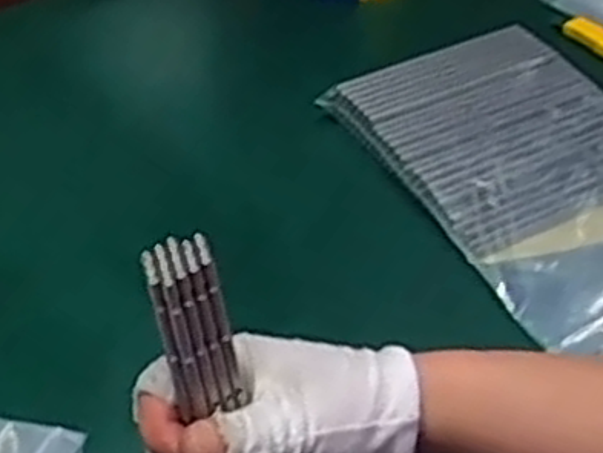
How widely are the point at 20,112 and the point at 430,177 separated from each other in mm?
290

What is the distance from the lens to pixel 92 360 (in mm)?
546

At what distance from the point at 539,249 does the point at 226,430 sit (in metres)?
0.244

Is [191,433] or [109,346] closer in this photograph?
[191,433]

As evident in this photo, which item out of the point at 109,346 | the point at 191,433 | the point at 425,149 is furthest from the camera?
the point at 425,149

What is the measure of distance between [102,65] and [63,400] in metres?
0.319

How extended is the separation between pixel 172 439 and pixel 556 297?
0.737ft

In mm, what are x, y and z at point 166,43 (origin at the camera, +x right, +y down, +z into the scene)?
(-98, -132, 789)

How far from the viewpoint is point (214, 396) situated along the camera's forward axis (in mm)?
430

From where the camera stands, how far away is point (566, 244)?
594 mm

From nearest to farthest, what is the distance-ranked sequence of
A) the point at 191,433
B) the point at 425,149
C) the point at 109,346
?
the point at 191,433 → the point at 109,346 → the point at 425,149

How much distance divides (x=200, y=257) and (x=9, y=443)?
0.125m

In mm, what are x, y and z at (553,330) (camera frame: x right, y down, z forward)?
(120, 50, 540)

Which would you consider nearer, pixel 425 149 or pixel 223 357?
pixel 223 357

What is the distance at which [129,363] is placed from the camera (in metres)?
0.535

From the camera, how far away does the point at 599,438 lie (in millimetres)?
458

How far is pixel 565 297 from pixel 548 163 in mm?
99

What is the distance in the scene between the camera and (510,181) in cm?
61.9

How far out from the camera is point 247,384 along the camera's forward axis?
1.445 feet

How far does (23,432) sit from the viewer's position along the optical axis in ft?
1.526

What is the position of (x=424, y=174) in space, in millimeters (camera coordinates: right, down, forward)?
(68, -29, 619)

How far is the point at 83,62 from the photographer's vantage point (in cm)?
76.9
